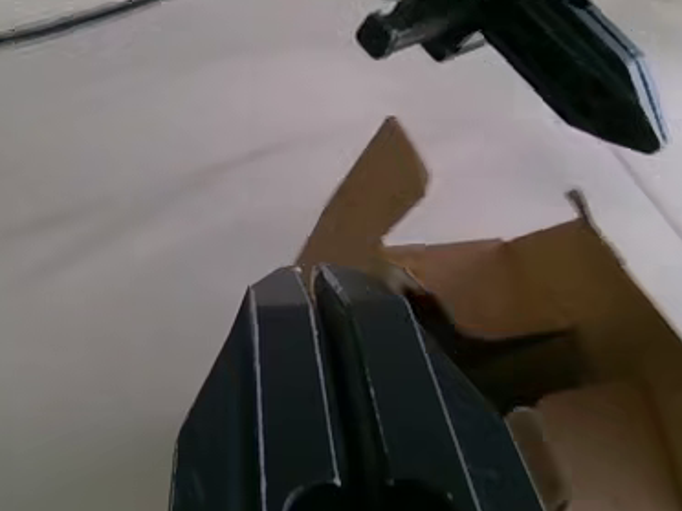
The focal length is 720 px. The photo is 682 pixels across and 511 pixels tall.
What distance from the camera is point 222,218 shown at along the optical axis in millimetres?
295

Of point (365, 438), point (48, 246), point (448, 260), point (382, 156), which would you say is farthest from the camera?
point (48, 246)

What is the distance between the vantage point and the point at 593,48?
223 mm

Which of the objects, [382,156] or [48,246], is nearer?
[382,156]

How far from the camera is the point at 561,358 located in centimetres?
18.9

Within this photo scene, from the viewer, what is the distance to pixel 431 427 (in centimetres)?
6.4

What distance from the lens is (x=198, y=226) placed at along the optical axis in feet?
0.952

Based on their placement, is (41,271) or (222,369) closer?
(222,369)

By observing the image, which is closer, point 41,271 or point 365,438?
point 365,438

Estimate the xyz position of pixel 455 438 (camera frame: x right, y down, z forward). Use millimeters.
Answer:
(10, 16, 64)

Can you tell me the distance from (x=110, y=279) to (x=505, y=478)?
22.7 cm

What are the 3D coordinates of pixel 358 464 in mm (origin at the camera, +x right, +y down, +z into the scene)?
(1, 18, 62)

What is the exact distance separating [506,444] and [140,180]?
10.38 inches

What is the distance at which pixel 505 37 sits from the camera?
236mm

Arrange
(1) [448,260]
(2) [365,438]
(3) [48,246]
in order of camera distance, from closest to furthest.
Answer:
1. (2) [365,438]
2. (1) [448,260]
3. (3) [48,246]

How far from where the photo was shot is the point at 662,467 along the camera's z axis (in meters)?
0.157

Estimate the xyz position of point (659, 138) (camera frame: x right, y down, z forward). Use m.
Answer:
(0.093, -0.035, 0.224)

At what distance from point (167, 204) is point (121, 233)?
0.024 metres

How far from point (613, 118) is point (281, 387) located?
190 mm

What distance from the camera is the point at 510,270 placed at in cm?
20.7

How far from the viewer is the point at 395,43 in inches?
9.61

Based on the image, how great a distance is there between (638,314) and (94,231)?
201 mm
